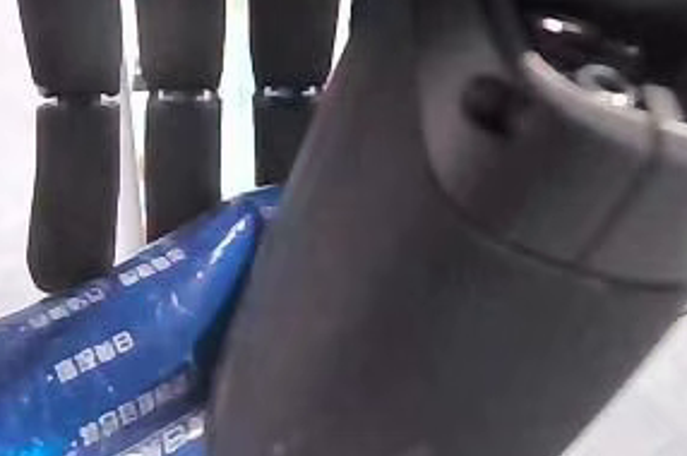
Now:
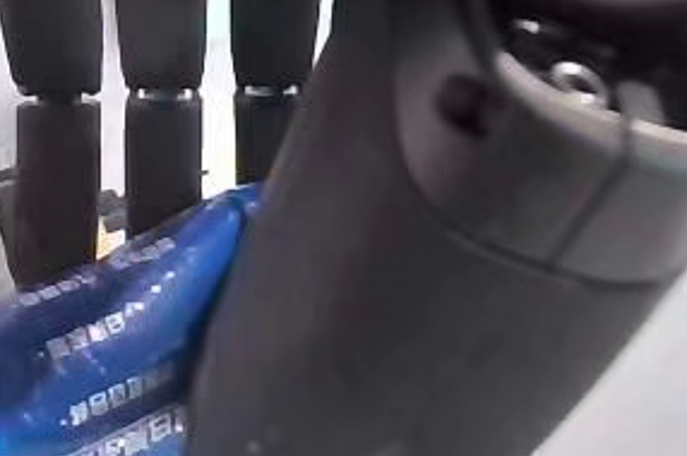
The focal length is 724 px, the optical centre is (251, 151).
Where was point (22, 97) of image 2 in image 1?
moved
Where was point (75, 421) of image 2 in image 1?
on the gripper
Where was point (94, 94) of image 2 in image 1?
moved
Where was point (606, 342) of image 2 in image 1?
on the gripper
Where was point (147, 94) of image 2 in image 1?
on the gripper
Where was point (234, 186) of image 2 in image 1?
on the gripper
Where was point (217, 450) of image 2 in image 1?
on the gripper
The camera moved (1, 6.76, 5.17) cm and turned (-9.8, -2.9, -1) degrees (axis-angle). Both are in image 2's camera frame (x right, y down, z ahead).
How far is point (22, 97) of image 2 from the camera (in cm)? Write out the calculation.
Same point in image 1: it moved, so can't triangulate
Depth ≈ 5.3 cm
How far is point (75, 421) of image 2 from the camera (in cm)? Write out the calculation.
Same point in image 1: it moves with the camera, so can't triangulate
Depth ≈ 6.8 cm
